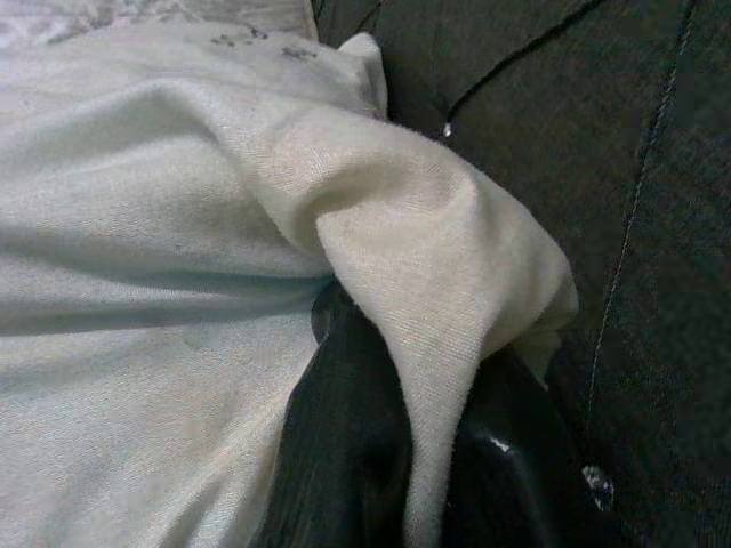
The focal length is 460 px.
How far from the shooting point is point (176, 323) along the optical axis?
3.97 inches

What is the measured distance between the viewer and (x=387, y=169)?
0.070m

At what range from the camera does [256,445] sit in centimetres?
8.5

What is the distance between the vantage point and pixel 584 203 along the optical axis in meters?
0.204

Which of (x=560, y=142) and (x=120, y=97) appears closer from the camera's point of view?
(x=120, y=97)

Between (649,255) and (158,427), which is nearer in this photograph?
(158,427)

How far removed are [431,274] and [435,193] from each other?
0.048 feet

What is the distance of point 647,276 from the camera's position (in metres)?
0.174

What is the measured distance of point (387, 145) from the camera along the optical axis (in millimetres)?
71

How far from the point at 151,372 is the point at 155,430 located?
0.040 ft

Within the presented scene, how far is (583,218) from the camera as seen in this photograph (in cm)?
20.4

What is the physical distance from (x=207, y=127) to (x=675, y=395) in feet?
0.558

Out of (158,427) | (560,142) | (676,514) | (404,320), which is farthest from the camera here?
(560,142)

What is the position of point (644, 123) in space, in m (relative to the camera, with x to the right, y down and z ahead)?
(0.109, -0.058, 0.182)

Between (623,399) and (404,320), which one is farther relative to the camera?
(623,399)

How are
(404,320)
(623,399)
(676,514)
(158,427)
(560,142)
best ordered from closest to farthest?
(404,320)
(158,427)
(676,514)
(623,399)
(560,142)

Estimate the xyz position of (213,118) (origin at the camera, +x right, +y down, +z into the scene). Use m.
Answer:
(-0.028, -0.028, 0.084)

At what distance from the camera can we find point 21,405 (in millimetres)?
93

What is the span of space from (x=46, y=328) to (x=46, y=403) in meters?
0.016

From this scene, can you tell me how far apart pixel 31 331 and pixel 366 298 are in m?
0.078

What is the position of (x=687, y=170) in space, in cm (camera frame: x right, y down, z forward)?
(11.4, -3.6, 16.5)

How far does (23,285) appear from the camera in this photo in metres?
0.094

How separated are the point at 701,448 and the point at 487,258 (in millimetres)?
142
